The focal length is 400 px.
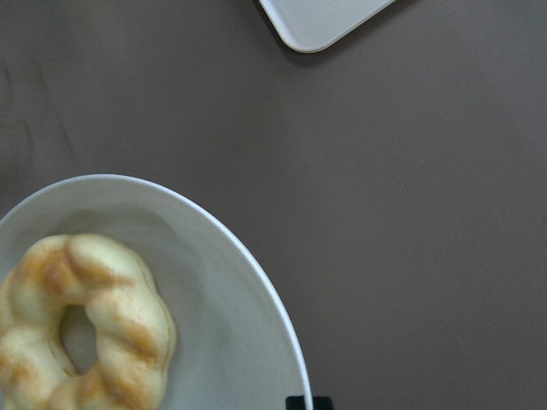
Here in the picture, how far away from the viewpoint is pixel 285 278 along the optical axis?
0.386 metres

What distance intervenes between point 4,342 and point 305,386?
0.463 feet

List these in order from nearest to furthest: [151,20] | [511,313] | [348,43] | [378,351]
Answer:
[511,313], [378,351], [348,43], [151,20]

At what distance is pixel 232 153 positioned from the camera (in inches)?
16.25

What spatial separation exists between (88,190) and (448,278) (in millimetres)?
293

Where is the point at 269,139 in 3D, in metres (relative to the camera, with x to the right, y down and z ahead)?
(-0.005, -0.065, 0.401)

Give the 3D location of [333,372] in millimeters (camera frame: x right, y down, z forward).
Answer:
(55, 156, 365)

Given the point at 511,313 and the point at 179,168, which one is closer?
the point at 511,313

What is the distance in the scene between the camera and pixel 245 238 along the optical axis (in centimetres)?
40.2

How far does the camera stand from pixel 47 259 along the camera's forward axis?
0.595ft

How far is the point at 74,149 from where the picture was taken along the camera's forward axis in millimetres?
479

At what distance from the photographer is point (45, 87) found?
50.1cm

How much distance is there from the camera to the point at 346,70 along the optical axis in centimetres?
38.1

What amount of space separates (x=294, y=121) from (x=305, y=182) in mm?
62

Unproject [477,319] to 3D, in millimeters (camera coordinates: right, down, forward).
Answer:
(170, 97, 331)

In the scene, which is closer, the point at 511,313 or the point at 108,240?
the point at 108,240

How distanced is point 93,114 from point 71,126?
35mm

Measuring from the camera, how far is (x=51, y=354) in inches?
7.38

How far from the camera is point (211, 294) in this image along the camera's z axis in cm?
18.1

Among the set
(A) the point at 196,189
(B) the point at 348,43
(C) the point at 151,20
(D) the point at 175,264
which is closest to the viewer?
(D) the point at 175,264

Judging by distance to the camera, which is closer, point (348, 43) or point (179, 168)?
point (348, 43)

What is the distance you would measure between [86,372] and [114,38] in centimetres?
41.3

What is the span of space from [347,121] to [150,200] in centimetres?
24.9
